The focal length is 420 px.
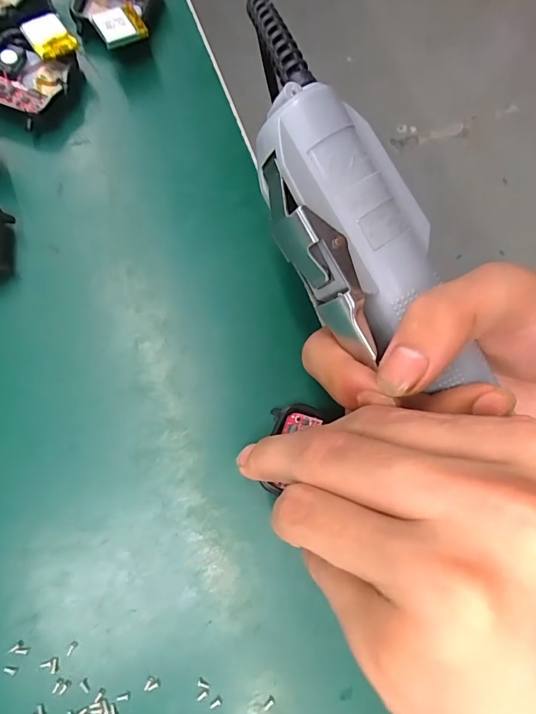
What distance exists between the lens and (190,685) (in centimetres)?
14.5

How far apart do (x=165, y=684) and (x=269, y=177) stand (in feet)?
0.601

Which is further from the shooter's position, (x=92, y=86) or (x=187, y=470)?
(x=92, y=86)

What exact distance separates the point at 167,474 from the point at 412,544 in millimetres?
105

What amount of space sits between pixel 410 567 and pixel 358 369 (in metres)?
0.069

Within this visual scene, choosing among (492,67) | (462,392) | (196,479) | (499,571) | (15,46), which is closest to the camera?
(499,571)

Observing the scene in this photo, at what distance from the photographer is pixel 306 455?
11.7cm

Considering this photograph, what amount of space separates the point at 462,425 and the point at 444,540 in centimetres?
3.3

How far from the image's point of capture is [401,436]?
11.4 cm

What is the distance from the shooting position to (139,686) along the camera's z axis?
144 millimetres

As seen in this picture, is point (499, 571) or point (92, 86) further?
point (92, 86)

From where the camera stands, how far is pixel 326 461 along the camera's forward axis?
0.111 metres

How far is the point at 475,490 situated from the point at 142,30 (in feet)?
0.794

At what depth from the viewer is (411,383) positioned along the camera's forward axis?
5.10 inches

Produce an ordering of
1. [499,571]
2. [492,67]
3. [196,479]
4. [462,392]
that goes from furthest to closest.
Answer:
[492,67]
[196,479]
[462,392]
[499,571]

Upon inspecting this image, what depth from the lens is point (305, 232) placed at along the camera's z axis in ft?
0.449

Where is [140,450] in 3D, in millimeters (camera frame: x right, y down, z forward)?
(-52, 38, 168)

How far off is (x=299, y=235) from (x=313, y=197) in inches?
0.50

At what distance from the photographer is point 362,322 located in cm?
14.1

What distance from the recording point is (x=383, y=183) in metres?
0.144

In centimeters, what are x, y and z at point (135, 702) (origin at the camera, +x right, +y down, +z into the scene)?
(-4.7, 12.3, 14.1)

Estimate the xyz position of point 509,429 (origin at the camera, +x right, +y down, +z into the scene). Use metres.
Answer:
(0.058, 0.018, 0.101)

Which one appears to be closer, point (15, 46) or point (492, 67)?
point (15, 46)
